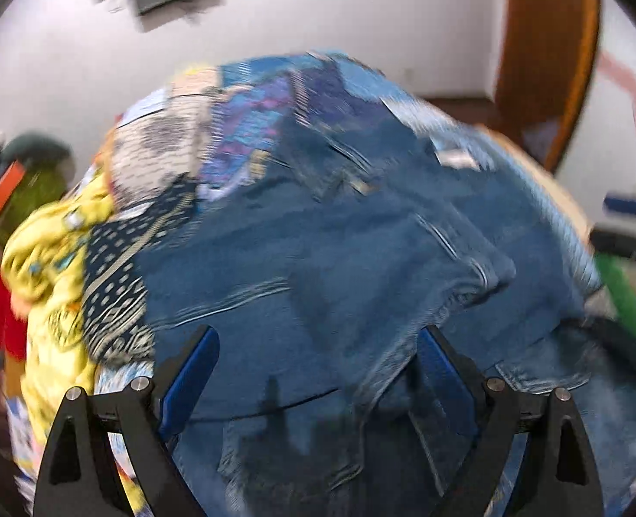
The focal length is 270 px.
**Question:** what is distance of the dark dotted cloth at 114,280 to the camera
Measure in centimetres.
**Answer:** 28 cm

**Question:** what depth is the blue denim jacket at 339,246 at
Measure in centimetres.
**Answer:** 24 cm

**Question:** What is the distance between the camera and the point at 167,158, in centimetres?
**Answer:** 43 cm

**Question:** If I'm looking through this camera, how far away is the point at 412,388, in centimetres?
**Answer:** 17 cm

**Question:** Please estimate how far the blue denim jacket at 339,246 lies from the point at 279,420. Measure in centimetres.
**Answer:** 16 cm

